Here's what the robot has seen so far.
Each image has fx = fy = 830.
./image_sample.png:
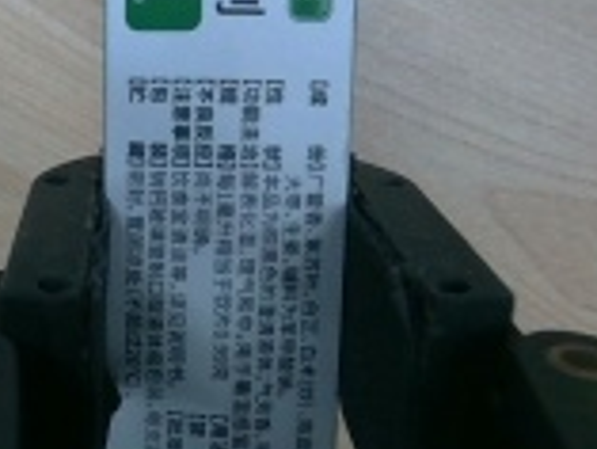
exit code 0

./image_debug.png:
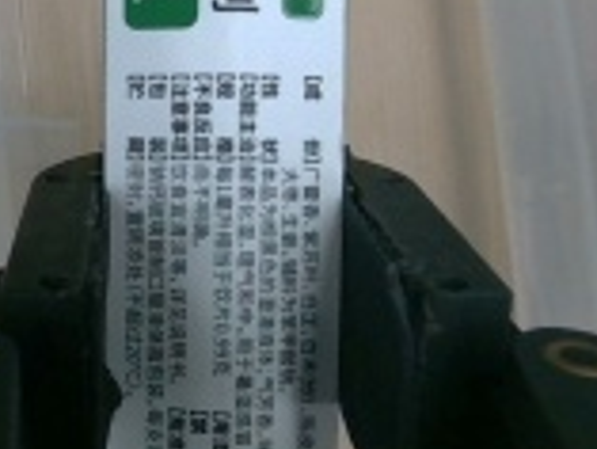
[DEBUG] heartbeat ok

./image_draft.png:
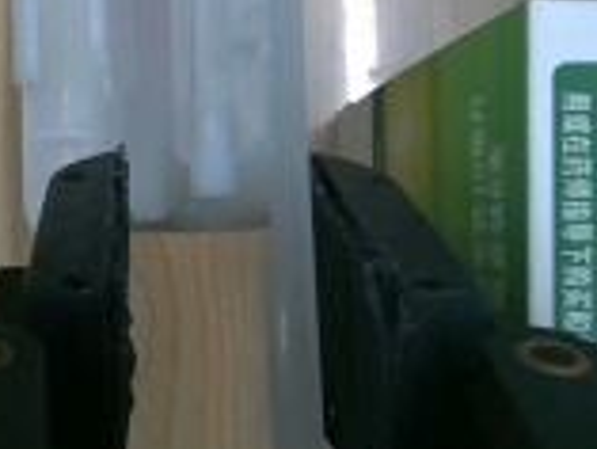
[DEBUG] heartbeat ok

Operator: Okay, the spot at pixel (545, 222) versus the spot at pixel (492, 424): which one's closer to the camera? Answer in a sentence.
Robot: Checking the spot at pixel (545, 222) against the spot at pixel (492, 424), the one with less depth is the spot at pixel (492, 424).
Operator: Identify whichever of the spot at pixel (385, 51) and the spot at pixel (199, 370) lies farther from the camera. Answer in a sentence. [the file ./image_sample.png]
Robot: Looking at the spot at pixel (385, 51) and the spot at pixel (199, 370), the one further back is the spot at pixel (385, 51).
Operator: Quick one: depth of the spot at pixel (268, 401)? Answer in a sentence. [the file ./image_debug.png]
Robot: The spot at pixel (268, 401) lies at roughly 9.7 centimetres from the camera.
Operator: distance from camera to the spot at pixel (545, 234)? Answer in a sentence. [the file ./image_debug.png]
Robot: In camera coordinates, the spot at pixel (545, 234) has a depth of 31.0 centimetres.
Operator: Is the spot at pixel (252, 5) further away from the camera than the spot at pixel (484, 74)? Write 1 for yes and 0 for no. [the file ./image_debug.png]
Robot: 0
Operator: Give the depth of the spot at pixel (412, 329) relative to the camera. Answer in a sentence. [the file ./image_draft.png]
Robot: The depth of the spot at pixel (412, 329) is 7.3 centimetres.
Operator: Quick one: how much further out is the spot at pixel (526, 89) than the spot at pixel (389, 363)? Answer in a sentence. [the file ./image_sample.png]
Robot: The extra depth of the spot at pixel (526, 89) over the spot at pixel (389, 363) is 11.4 centimetres.
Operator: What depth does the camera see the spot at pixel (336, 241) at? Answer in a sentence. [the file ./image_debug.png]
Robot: The spot at pixel (336, 241) is at a depth of 9.7 centimetres.
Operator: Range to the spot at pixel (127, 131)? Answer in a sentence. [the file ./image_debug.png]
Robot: Judging by eye, the spot at pixel (127, 131) is 9.2 centimetres from the camera.
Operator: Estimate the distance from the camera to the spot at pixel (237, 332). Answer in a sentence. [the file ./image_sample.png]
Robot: Along the camera's viewing axis, the spot at pixel (237, 332) is 9.6 centimetres out.
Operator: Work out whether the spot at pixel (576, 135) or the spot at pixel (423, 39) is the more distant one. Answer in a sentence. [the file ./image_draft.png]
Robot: Between the spot at pixel (576, 135) and the spot at pixel (423, 39), the one lying at greater depth is the spot at pixel (423, 39).
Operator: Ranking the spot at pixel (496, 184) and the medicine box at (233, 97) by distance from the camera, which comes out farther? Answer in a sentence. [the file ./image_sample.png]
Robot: Measured from the camera, the farther of the spot at pixel (496, 184) and the medicine box at (233, 97) is the spot at pixel (496, 184).
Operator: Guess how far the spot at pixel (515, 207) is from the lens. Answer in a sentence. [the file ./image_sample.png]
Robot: The camera's distance to the spot at pixel (515, 207) comes out to 20.1 centimetres.
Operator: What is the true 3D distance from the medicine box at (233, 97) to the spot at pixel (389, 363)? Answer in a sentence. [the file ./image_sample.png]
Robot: Between the medicine box at (233, 97) and the spot at pixel (389, 363), the distance is 3.3 centimetres.
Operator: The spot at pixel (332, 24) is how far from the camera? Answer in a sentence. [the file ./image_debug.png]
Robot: The camera depth at the spot at pixel (332, 24) is 9.5 centimetres.
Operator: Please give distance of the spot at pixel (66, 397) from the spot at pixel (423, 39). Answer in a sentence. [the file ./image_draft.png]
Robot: Measured in 3D, the distance from the spot at pixel (66, 397) to the spot at pixel (423, 39) is 13.6 centimetres.
